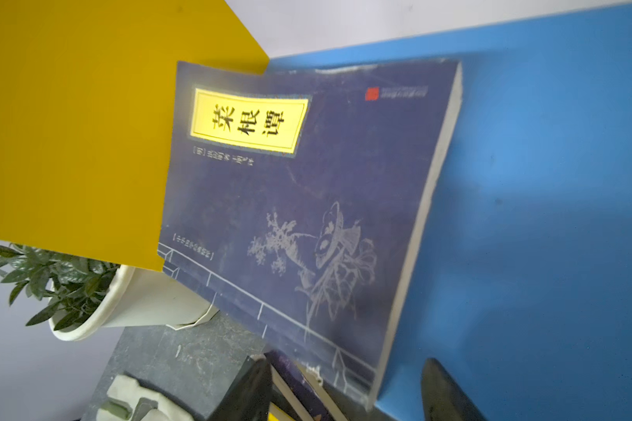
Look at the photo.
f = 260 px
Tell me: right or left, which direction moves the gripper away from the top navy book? right
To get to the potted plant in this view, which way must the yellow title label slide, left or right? left
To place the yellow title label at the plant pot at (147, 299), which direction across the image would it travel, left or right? left
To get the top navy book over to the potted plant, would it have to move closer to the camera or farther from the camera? farther
